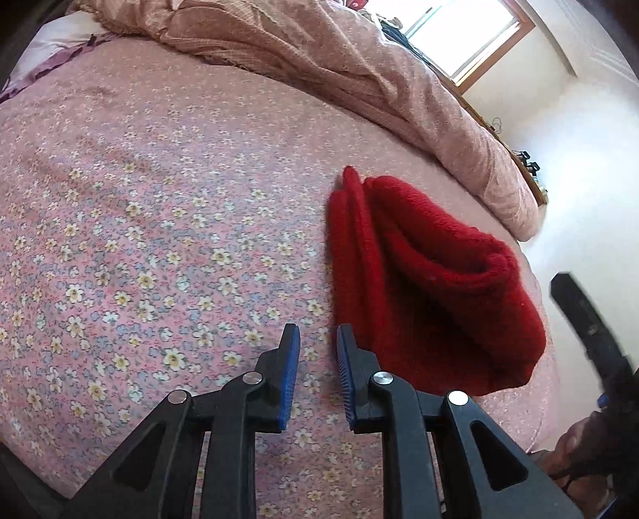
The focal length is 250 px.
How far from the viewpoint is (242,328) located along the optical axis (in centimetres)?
14.2

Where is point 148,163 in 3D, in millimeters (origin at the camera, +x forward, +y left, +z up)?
(159, 143, 82)

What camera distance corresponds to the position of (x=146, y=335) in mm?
109

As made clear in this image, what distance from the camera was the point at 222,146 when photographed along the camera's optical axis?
0.696 feet

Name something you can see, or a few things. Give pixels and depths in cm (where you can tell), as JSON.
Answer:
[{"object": "folded red knit", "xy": [423, 287]}, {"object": "bed", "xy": [158, 198], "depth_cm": 15.1}]

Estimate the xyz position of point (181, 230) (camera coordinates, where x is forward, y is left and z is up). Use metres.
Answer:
(0.151, 0.095, 0.021)

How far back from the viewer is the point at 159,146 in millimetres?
174

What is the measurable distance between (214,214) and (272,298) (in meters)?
0.076

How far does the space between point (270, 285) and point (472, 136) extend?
0.618 meters

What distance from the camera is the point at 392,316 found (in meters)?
0.165

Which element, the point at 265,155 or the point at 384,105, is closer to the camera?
the point at 265,155

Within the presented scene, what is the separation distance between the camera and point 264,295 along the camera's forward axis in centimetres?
15.9

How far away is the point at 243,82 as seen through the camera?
1.022ft

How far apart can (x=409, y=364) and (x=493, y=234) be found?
2.001 ft

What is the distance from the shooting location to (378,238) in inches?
7.97

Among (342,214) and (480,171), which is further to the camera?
(480,171)

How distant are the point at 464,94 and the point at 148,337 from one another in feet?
9.816

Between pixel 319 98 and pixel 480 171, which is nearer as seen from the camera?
pixel 319 98
